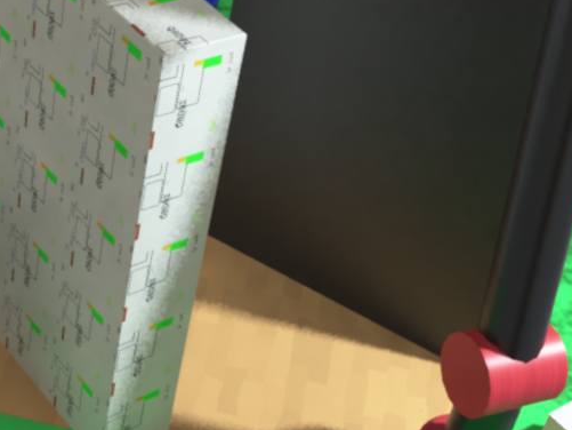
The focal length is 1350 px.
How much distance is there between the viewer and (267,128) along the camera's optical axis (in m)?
0.97

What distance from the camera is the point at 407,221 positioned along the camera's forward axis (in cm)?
95.0

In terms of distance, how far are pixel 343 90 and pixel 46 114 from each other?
232 millimetres

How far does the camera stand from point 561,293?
1083 mm

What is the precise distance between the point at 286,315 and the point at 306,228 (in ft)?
0.22

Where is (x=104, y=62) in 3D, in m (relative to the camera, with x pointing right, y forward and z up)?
(-0.096, 0.714, 0.081)

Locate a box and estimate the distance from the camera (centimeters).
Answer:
(93, 173), 75.6 centimeters

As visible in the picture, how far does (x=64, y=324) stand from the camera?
2.744 feet

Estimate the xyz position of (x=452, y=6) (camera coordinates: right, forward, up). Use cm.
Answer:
(10.6, 85.3, 13.2)

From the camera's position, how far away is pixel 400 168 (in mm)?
932

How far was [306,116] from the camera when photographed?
951mm

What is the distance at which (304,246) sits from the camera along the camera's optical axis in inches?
39.74

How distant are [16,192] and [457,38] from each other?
0.970 ft

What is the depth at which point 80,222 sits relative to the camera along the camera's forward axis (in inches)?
30.86

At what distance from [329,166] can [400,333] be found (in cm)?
14.0
